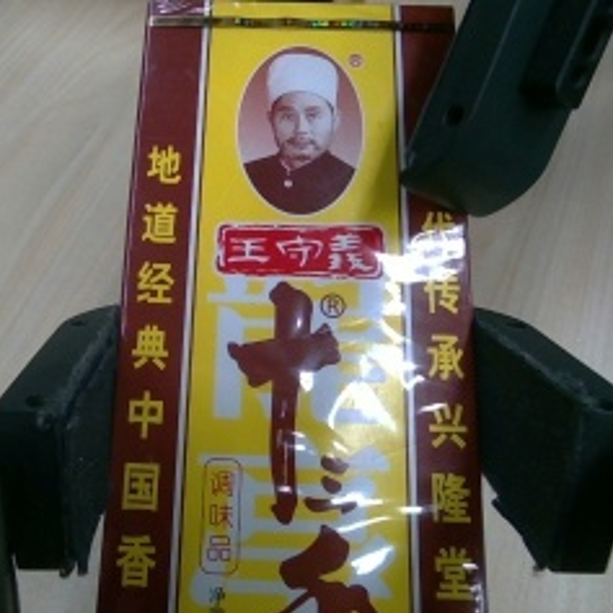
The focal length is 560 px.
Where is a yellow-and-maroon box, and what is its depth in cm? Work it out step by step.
Position in the image: (296, 508)
Opposite edges: (122, 310), (469, 310)
Size in the image = 469 - 122 = 347 px
True size ≈ 5.1 cm
Depth = focal length × true size / size in the image = 560 × 5.1 / 347 = 8.2 cm
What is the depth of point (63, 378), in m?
0.069
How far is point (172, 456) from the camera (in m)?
0.077
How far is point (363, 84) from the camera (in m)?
0.091
